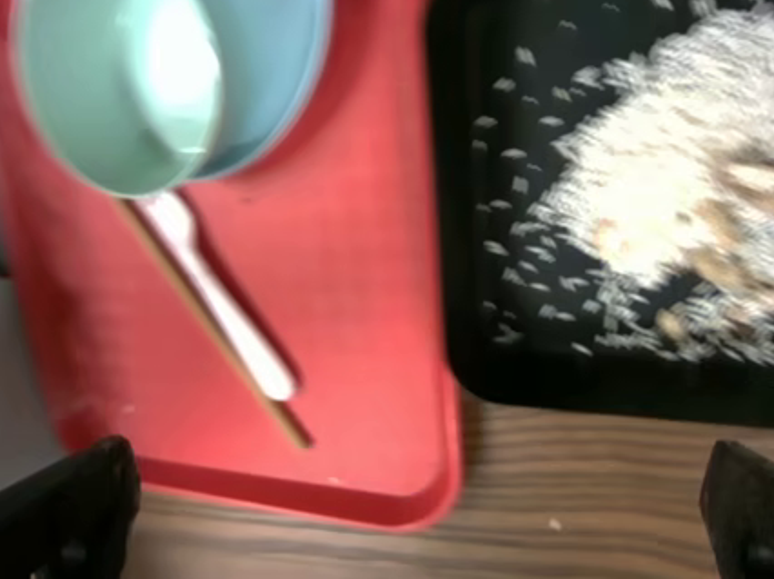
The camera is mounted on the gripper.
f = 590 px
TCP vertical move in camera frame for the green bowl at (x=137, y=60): up
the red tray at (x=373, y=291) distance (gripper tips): 21.8cm
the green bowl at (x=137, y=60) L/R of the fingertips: left
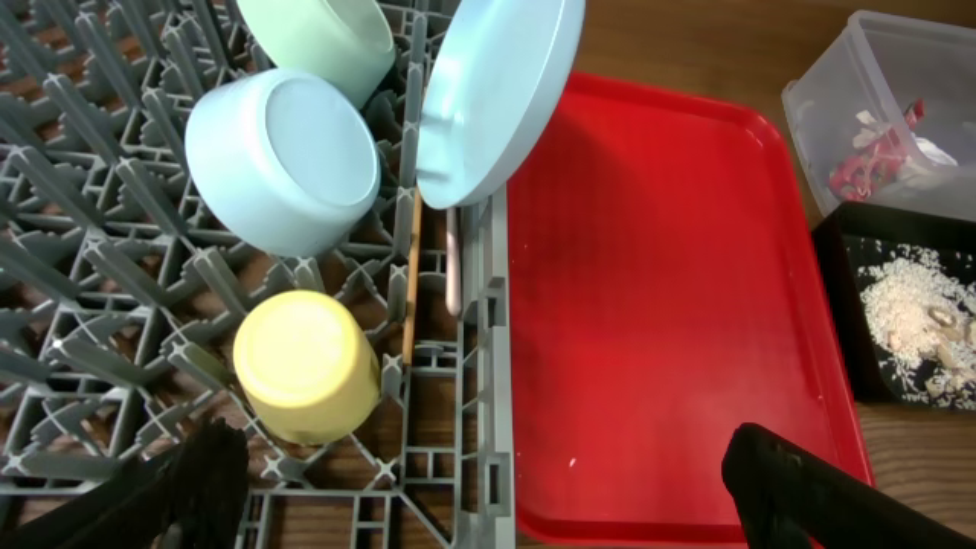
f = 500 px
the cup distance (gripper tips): 15.5cm
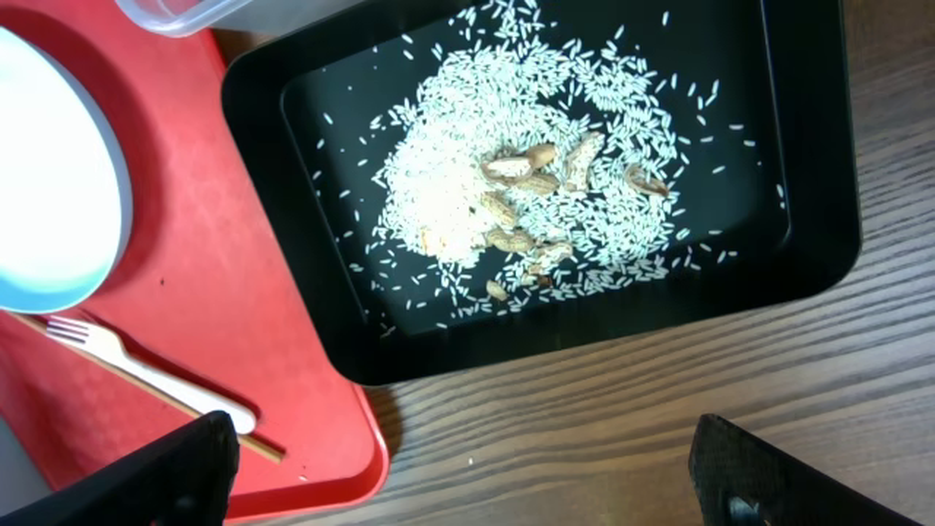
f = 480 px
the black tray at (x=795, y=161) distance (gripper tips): 22.8cm
